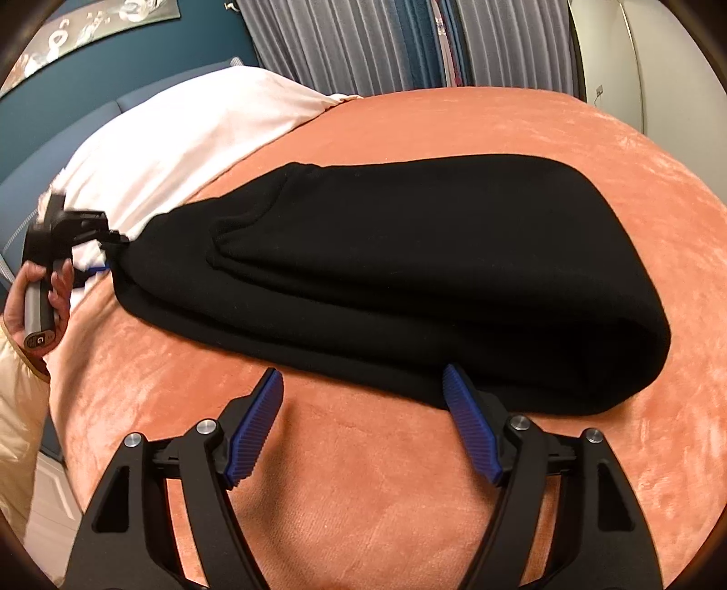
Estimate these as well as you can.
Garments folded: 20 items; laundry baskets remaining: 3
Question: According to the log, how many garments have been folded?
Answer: 20 items

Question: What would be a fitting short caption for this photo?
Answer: Grippers and a folded black garment

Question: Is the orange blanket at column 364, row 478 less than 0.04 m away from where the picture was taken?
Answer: No.

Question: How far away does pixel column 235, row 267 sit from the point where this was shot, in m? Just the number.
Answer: 0.176

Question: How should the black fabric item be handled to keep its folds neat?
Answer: Grip its edges gently and move slowly

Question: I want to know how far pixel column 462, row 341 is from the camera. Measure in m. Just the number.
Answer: 0.108

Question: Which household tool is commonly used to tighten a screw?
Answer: A screwdriver

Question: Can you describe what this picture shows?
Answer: A folded piece of black clothing lies on an orange bed-like surface, with gripper jaws in the foreground and a hand holding another gripping tool at the left.

